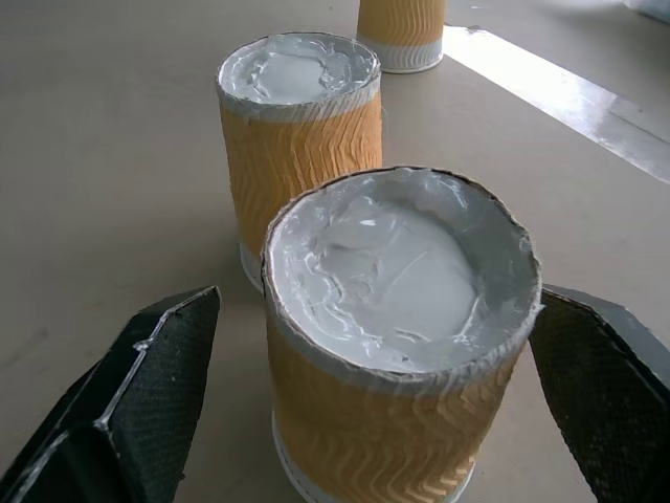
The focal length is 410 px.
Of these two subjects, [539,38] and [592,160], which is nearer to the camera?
[592,160]

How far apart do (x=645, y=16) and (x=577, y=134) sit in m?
0.210

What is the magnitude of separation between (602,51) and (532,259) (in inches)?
12.91

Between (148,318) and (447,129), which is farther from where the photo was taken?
(447,129)

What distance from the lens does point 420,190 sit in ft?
0.300

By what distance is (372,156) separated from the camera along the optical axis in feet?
0.448

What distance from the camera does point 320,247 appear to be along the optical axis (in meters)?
0.085

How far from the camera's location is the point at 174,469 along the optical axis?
7.3 cm

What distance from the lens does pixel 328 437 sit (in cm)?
8.3

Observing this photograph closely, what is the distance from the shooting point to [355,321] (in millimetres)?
73

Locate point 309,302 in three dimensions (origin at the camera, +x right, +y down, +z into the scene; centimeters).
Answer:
(-0.4, 0.9, 7.4)

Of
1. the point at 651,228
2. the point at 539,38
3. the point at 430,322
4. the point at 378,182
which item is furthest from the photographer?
the point at 539,38

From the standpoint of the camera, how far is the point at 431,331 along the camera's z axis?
0.072 metres

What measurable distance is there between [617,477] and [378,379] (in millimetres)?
42

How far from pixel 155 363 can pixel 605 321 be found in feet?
0.253

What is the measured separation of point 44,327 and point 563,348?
180mm

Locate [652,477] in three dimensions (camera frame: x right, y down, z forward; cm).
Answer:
(4.8, 3.3, 6.0)

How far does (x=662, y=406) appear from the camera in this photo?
58 mm

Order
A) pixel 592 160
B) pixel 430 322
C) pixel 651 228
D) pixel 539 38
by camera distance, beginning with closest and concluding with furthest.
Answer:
pixel 430 322 → pixel 651 228 → pixel 592 160 → pixel 539 38

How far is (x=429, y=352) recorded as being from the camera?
0.069 meters

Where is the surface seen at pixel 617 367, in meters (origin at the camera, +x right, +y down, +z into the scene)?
(0.047, 0.019, 0.066)

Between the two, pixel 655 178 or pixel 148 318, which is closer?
pixel 148 318

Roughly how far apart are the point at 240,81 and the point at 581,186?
0.584 ft
